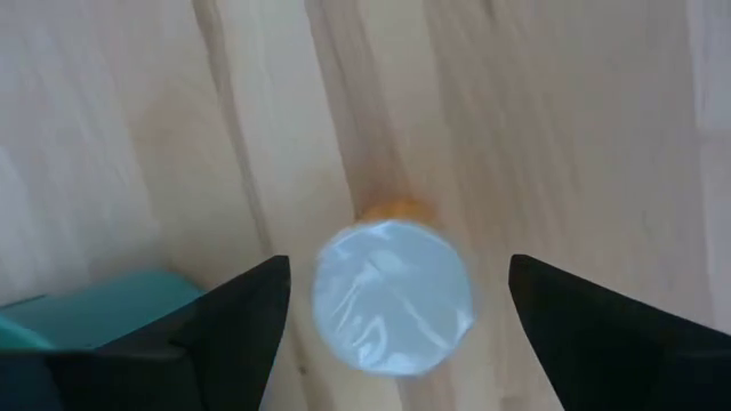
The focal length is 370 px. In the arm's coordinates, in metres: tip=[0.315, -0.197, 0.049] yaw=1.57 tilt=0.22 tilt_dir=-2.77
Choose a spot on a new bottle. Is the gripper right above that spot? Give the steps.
New bottle: pixel (391, 298)
Spot straight below the gripper: (402, 273)
Error right in the image ~ -0.003 m
Error up in the image ~ -0.003 m
Image right, in the arm's axes = (cos(yaw), sin(yaw)) = (cos(1.57), sin(1.57)) = (0.001, 1.000)
Image up, in the arm's axes = (-sin(yaw), cos(yaw)) = (-1.000, 0.001)
Move = error right * image right + error up * image up = -0.003 * (0.001, 1.000) + (-0.003) * (-1.000, 0.001) = (0.003, -0.003) m
Target = tip + move = (0.315, -0.197) + (0.003, -0.003) = (0.318, -0.200) m
Length of the move = sqrt(0.003**2 + (-0.003)**2) = 0.004 m
Lined up (within 0.02 m)? 0.004 < 0.02, so yes
